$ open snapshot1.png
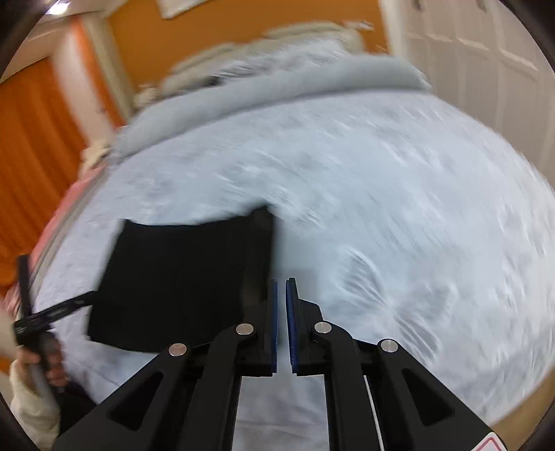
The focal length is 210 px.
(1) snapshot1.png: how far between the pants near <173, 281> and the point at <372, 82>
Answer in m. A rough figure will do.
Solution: around 0.95 m
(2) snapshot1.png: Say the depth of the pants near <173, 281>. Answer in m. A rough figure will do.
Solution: around 0.26 m
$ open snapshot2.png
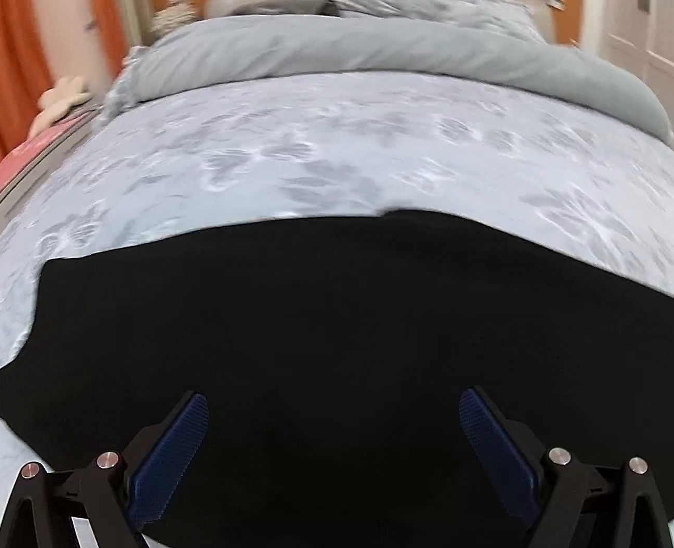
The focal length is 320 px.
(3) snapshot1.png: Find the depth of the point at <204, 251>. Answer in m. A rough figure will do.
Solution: around 0.28 m
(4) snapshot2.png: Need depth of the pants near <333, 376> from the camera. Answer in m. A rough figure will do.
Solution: around 0.16 m
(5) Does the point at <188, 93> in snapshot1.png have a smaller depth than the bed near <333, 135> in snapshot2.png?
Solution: no
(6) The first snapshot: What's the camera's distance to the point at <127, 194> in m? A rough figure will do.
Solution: around 0.58 m
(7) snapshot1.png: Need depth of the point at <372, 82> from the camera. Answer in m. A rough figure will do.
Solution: around 0.66 m
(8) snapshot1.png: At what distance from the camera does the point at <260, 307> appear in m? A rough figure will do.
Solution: around 0.10 m
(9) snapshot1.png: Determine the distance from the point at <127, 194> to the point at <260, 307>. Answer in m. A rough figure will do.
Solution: around 0.71 m
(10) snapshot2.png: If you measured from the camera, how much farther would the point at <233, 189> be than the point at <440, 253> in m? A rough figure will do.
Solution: around 0.11 m
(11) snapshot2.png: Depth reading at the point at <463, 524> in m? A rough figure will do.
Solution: around 0.10 m
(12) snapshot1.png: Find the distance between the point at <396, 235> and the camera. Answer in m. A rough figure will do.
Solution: around 0.23 m
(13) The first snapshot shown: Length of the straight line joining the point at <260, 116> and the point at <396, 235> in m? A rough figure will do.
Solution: around 0.65 m
